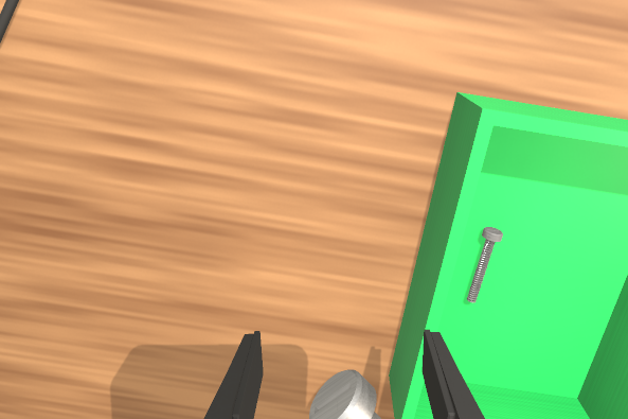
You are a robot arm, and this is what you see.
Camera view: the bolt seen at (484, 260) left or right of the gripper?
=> right
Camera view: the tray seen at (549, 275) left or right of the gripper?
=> right
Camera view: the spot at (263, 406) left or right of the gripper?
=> left
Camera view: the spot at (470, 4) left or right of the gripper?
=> right
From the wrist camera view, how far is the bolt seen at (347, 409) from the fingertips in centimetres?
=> 6.3
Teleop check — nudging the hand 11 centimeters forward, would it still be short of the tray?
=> Nope.
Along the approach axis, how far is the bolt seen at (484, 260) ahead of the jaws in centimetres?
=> 5.0
